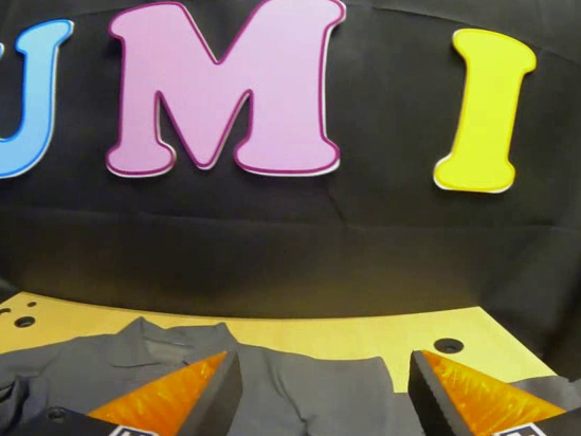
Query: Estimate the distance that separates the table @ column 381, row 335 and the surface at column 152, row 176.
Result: 51.2 centimeters
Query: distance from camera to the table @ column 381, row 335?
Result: 57.5 centimeters
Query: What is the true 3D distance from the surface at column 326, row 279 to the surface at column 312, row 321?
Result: 10.5 centimeters
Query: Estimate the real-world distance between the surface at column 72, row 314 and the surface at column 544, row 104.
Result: 106.3 centimeters
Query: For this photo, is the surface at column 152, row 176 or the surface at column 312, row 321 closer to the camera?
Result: the surface at column 152, row 176
